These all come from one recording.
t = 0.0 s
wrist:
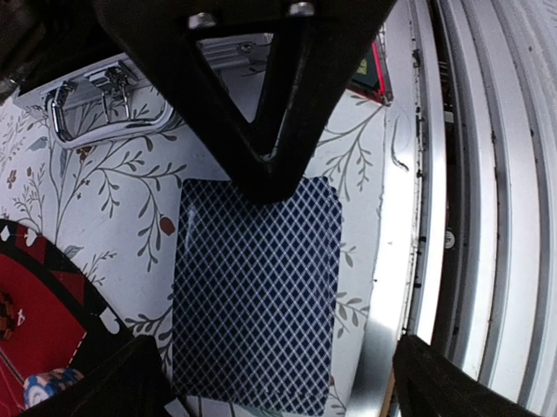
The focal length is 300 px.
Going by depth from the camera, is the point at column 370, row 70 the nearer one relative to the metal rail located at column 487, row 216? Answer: No
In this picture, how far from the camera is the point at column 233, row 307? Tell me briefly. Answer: 125 mm, roughly.
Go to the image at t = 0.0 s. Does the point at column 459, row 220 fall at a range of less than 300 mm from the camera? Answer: Yes
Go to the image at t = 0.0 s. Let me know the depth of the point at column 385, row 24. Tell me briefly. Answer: 155 mm.
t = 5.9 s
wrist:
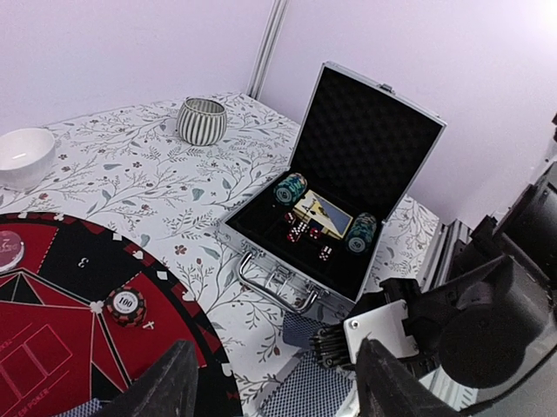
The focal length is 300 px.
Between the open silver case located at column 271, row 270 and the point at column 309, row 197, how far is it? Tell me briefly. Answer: Approximately 164 mm.
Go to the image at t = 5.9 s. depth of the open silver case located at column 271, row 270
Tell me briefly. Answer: Looks like 375 mm.
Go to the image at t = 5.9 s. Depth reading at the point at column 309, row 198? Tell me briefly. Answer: 490 mm, roughly.
